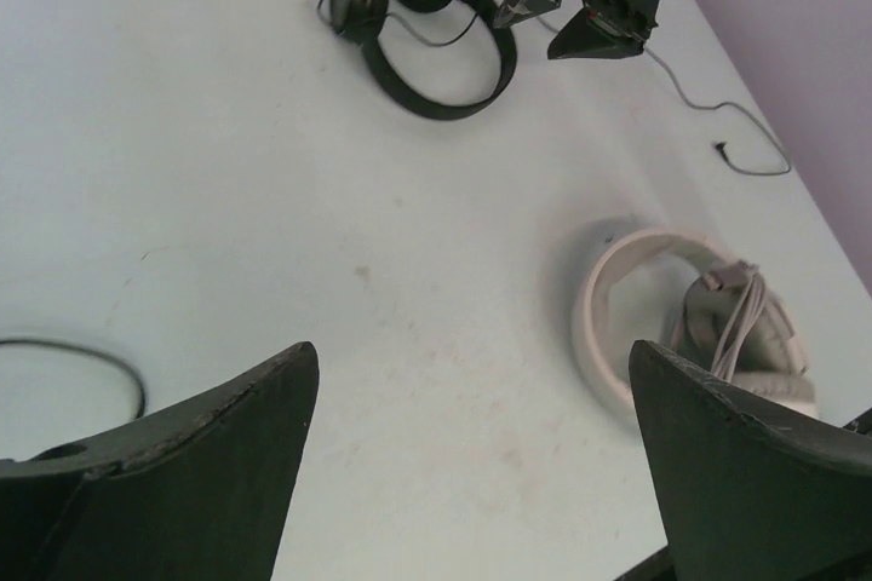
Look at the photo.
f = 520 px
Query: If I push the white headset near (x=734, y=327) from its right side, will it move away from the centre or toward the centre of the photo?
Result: toward the centre
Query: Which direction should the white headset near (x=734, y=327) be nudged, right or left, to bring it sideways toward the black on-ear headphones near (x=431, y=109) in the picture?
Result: left
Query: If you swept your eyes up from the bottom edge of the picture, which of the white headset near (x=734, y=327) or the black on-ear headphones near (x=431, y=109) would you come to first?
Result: the white headset
